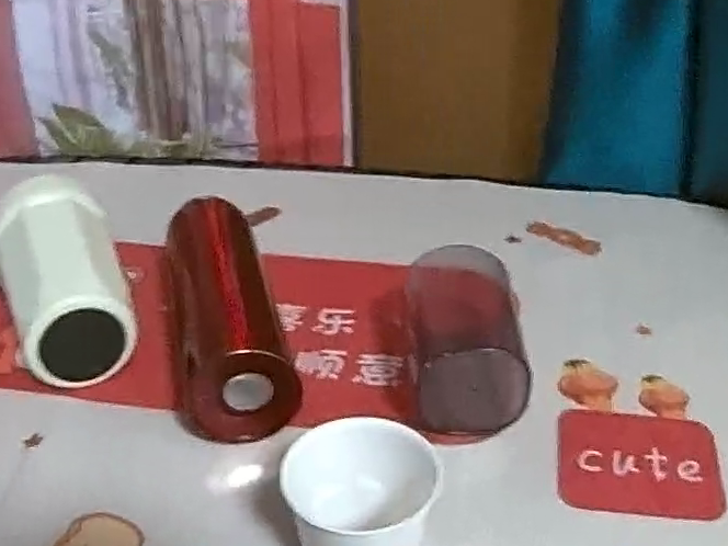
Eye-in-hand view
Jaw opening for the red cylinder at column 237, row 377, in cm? Best guess: 6.1 centimeters.
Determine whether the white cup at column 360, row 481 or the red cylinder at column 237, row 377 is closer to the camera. The closer one is the white cup.
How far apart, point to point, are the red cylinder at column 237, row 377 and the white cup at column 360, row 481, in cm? Approximately 9.7 centimeters.
